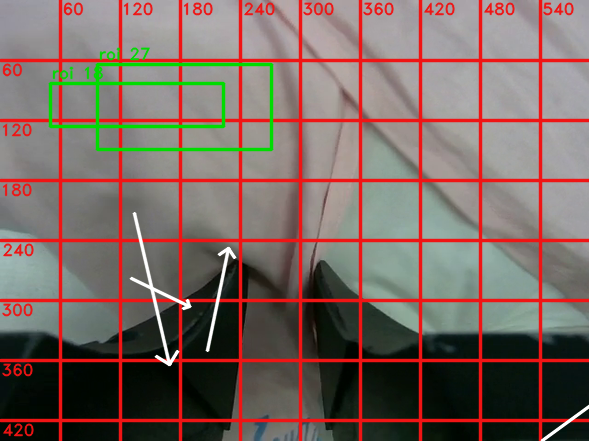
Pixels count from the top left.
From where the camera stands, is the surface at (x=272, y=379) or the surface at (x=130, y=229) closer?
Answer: The surface at (x=130, y=229).
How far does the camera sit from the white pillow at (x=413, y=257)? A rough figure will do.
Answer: About 152 mm.
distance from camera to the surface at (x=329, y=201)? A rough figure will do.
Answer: About 137 mm.
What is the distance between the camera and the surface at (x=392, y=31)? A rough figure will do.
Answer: About 132 mm.
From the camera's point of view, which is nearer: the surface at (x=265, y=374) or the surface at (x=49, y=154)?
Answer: The surface at (x=49, y=154).
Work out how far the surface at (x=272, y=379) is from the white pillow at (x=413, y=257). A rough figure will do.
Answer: About 81 mm.
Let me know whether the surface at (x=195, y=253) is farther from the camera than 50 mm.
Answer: Yes.
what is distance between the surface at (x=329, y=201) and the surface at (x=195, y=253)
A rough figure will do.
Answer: About 54 mm.
